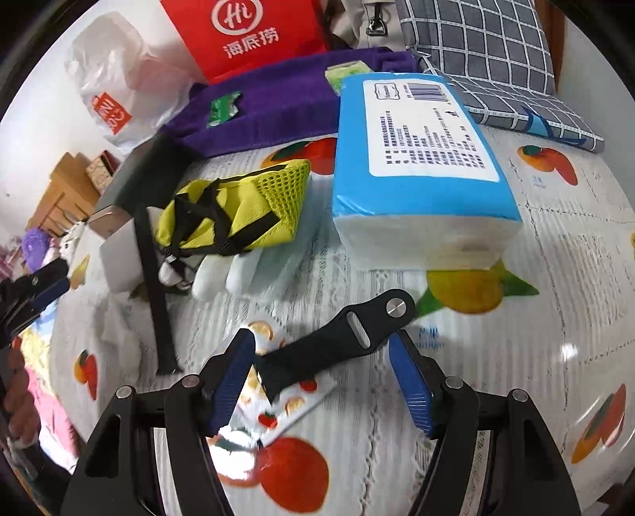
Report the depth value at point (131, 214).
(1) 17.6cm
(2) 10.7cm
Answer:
1
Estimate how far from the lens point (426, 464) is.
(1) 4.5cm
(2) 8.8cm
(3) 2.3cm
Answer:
2
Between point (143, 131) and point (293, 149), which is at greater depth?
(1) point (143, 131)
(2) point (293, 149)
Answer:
1
